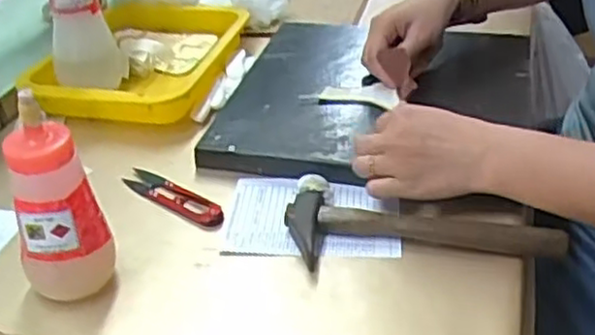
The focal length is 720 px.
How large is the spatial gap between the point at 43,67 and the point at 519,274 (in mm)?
521

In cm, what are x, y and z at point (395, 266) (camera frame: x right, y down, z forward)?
(7.5, 7.6, 55.4)

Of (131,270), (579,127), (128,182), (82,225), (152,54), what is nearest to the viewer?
(82,225)

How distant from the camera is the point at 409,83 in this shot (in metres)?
0.67

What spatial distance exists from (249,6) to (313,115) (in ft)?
0.87

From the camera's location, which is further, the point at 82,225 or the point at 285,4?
the point at 285,4

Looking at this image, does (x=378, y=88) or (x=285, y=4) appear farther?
(x=285, y=4)

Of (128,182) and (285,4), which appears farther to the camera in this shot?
(285,4)

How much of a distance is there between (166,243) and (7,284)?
12.3cm

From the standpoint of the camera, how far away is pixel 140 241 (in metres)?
0.58

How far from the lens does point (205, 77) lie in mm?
773

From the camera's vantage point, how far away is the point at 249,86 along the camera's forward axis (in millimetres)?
751

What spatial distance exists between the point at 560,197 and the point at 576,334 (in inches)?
6.97

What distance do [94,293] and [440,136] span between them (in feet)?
0.94

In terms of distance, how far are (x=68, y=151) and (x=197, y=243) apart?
0.474 ft

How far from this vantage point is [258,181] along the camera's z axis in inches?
25.37

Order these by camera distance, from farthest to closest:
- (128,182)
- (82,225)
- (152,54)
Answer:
(152,54) → (128,182) → (82,225)

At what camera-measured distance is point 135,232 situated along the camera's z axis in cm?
59.0

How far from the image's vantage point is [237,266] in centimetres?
56.1

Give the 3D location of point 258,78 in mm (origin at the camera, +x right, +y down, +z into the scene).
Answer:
(-42, -95, 770)

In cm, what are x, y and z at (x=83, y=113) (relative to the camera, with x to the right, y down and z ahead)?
(-22.0, -5.5, 74.3)

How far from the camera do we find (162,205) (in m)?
0.62

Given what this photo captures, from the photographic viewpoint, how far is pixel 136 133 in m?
0.74
